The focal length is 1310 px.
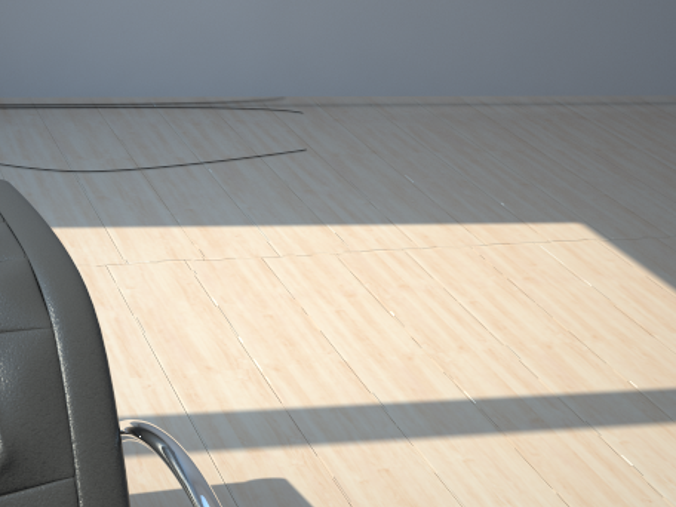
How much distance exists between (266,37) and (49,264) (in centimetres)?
353

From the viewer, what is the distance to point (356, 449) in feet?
10.3

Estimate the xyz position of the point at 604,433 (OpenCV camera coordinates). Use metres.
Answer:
(0.68, 0.46, 3.36)

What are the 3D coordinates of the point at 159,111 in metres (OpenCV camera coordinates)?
(-0.75, -0.59, 5.48)

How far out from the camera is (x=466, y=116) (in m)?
5.93

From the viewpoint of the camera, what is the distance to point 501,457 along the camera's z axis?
3.20 meters

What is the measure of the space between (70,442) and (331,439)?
1266mm

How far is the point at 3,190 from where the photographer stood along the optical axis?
2.53 m

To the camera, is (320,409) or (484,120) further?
(484,120)

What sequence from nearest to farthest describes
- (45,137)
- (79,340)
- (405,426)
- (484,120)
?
(79,340) < (405,426) < (45,137) < (484,120)

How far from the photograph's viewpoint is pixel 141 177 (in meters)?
4.73

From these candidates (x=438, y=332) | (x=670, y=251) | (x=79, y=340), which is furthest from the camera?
(x=670, y=251)

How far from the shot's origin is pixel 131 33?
5.38 meters

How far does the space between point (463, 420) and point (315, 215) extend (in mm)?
1396

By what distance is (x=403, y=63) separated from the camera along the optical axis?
233 inches

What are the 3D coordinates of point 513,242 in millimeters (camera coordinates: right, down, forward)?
(604, -38, 4542)

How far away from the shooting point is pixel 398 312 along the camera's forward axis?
3906 millimetres

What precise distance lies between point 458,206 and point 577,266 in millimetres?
581

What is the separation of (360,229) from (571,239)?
0.75 metres

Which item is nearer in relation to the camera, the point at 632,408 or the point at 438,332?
the point at 632,408

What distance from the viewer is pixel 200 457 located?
3039 millimetres

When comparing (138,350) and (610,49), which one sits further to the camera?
(610,49)

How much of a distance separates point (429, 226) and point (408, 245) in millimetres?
218
